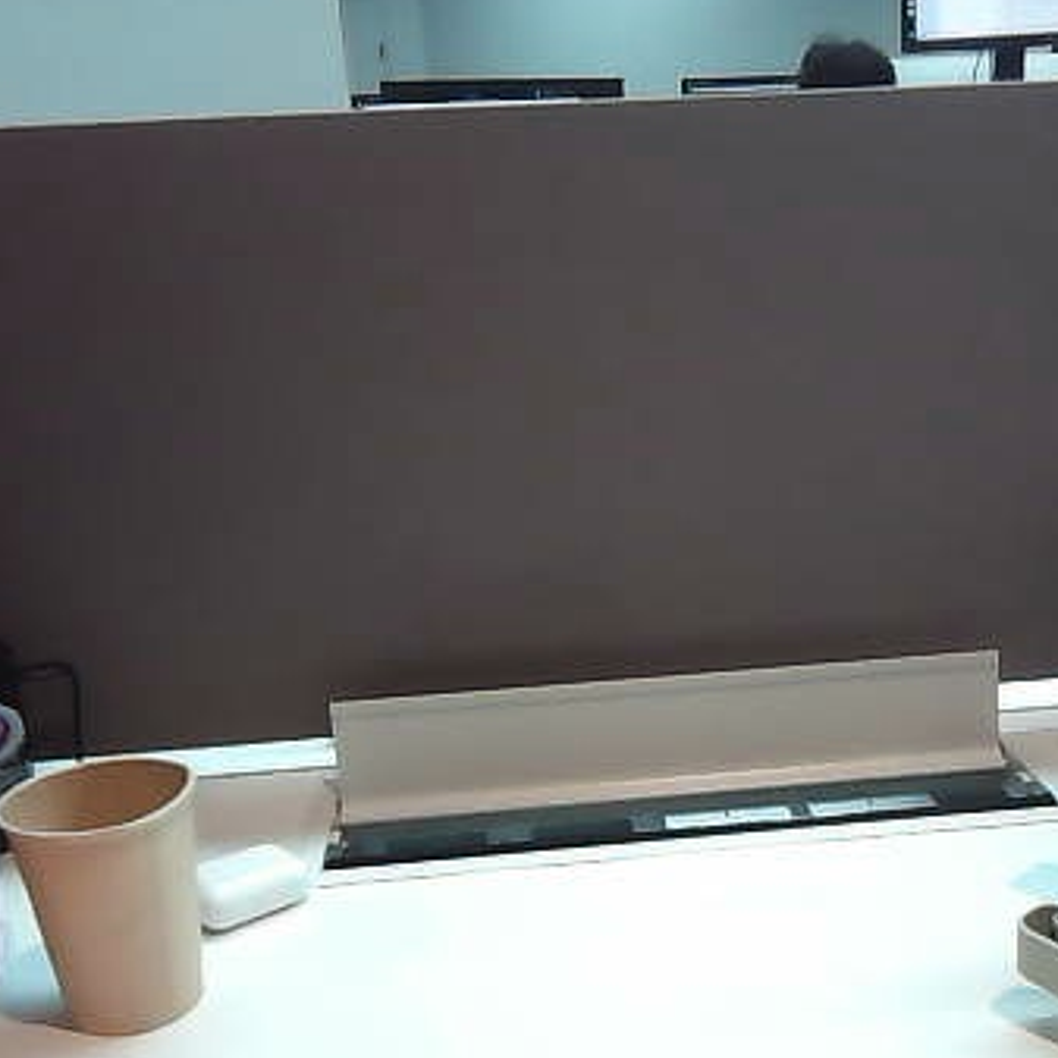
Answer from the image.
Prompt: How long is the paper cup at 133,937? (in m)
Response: 0.107m

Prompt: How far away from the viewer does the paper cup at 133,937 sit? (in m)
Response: 0.544m

